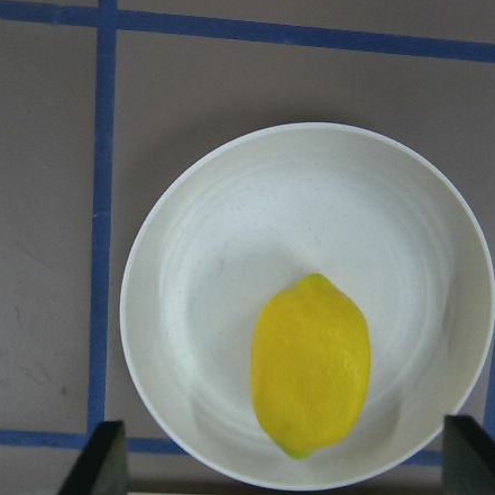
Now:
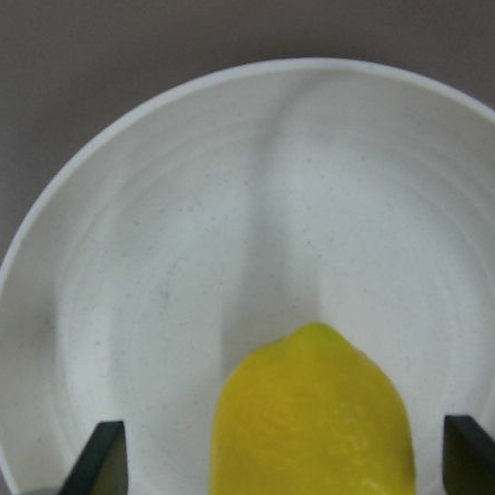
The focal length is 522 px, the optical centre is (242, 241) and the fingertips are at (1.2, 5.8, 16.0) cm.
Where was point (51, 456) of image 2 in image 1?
[152, 362]
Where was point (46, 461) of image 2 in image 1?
[150, 365]
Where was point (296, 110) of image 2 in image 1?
[302, 150]
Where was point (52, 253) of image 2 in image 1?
[158, 234]
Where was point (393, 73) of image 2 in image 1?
[359, 131]
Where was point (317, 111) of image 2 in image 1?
[314, 150]
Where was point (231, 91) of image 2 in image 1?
[266, 141]
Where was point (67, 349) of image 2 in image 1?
[162, 296]
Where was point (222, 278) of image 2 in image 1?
[257, 251]
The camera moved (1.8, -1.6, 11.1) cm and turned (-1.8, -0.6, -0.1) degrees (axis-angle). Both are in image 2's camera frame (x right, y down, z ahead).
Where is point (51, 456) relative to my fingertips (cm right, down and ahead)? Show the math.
Same point in image 1: (152, 362)
Lens distortion: small
Corrected for the turn = (152, 362) rotated by (1.8, 0.6, 0.1) degrees = (158, 344)
Parallax in y = 344 - 456 = -112 px
Pixels from centre = 344 - 241 = 103 px
Depth = (focal length × move down - pixels from centre × move ahead) / parallax = (522 × (-1.6) - 103 × 11.1) / (-112) = (-835.2 - 1143.3) / (-112) = -1978.5 / (-112) = 17.7 cm
Right of the camera = (x - centre x) × depth / focal length = (51 - 242) × 17.7 / 522 = -6.5 cm
Down from the camera = (y - centre y) × depth / focal length = (456 - 241) × 17.7 / 522 = 7.3 cm
Offset = (right, down, depth) - fingertips = (-6.5, 7.3, 17.7) - (1.2, 5.8, 16.0) = (-7.7, 1.5, 1.7) cm
If I closed now, would that point be between the fingertips? no
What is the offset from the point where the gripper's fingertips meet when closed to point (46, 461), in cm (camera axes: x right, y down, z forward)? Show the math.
Same point in image 1: (150, 365)
Lens distortion: small
Corrected for the turn = (150, 365) rotated by (1.8, 0.6, 0.1) degrees = (156, 347)
Parallax in y = 347 - 461 = -114 px
Pixels from centre = 347 - 241 = 106 px
Depth = (focal length × move down - pixels from centre × move ahead) / parallax = (522 × (-1.6) - 106 × 11.1) / (-114) = (-835.2 - 1176.6) / (-114) = -2011.8 / (-114) = 17.6 cm
Right of the camera = (x - centre x) × depth / focal length = (46 - 242) × 17.6 / 522 = -6.6 cm
Down from the camera = (y - centre y) × depth / focal length = (461 - 241) × 17.6 / 522 = 7.4 cm
Offset = (right, down, depth) - fingertips = (-6.6, 7.4, 17.6) - (1.2, 5.8, 16.0) = (-7.8, 1.6, 1.6) cm
If I closed now, would that point be between the fingertips? no
